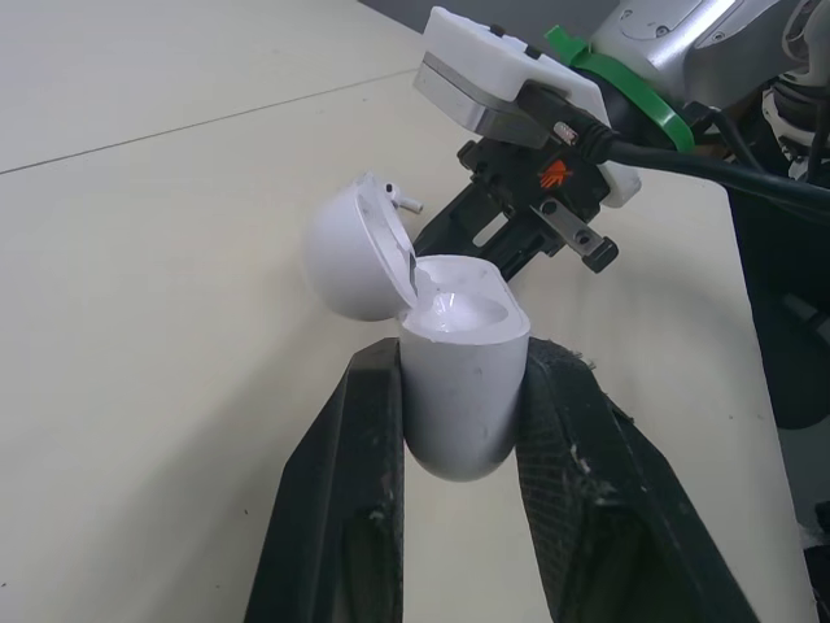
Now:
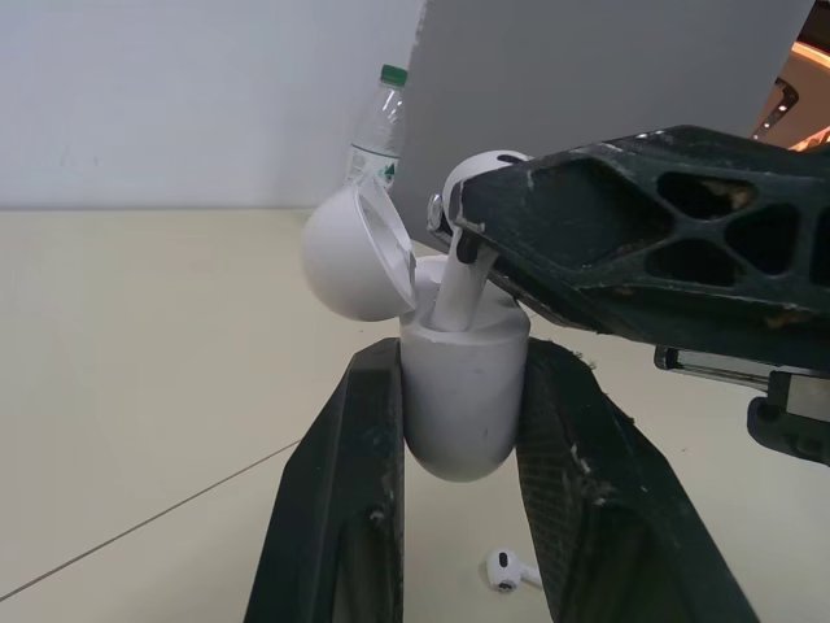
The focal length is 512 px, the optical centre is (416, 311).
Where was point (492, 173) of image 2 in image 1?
moved
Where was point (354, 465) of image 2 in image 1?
on the gripper
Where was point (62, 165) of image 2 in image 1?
out of view
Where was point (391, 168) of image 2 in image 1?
out of view
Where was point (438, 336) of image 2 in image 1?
moved
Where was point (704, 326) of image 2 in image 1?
on the gripper
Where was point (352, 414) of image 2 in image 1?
on the gripper
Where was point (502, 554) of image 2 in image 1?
hidden
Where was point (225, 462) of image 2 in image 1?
[98, 177]
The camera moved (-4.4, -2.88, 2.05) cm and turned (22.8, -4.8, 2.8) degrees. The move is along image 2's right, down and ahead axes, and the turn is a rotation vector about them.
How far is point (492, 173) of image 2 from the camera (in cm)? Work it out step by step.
In image 1: it moved, so can't triangulate
Depth ≈ 6.5 cm
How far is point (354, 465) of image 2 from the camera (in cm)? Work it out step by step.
In image 1: it moves with the camera, so can't triangulate
Depth ≈ 6.3 cm
